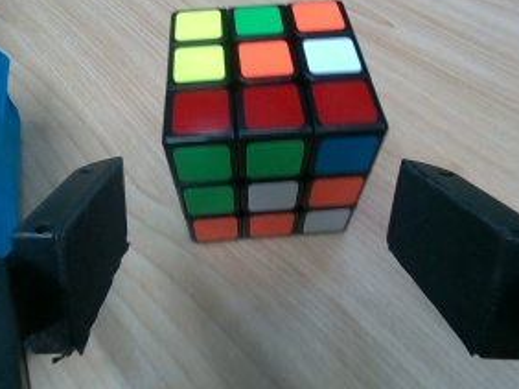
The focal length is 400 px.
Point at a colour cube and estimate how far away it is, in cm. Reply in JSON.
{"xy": [275, 126], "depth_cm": 9.8}
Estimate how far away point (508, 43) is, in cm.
19.4
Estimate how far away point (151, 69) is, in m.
0.198
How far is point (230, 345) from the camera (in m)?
0.122
